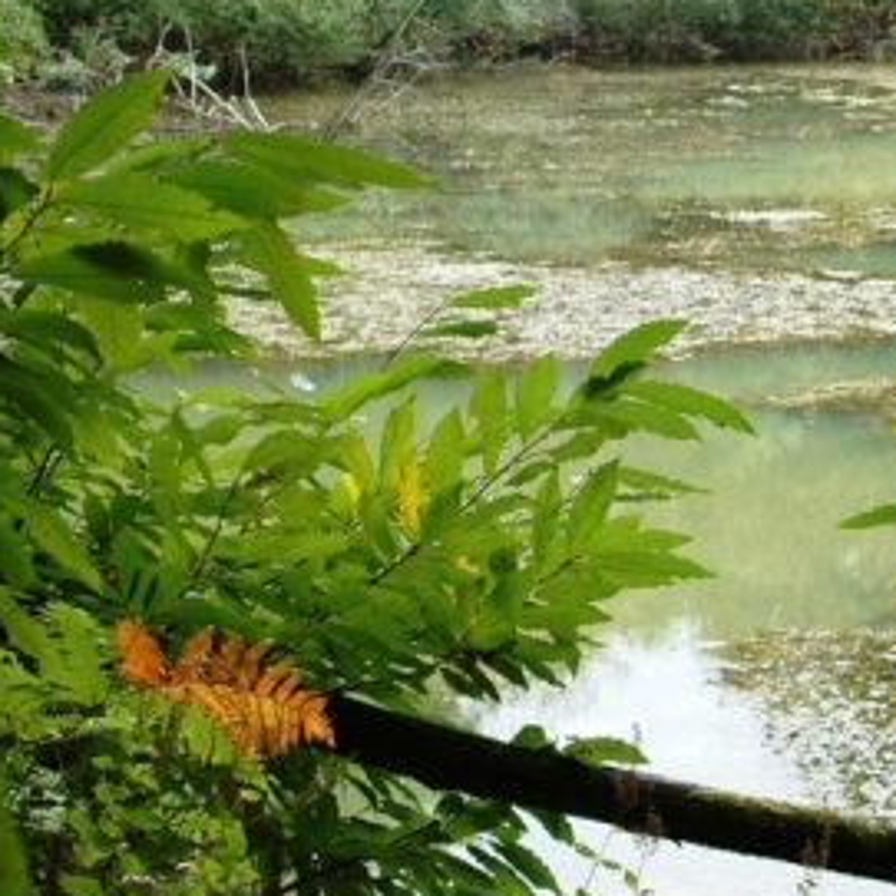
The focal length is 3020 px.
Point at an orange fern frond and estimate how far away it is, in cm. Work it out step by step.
Pixel: (229, 689)
Opposite edges: (120, 643), (335, 735)
Apparent span = √((335 - 120)² + (735 - 643)²) = 234 px
True span ≈ 34.9 cm
Distance from the camera = focal length × true span / apparent span = 3020 × 34.9 / 234 = 450.4 cm
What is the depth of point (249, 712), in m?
4.464
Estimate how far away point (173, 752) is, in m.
4.725
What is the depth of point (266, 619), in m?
4.688
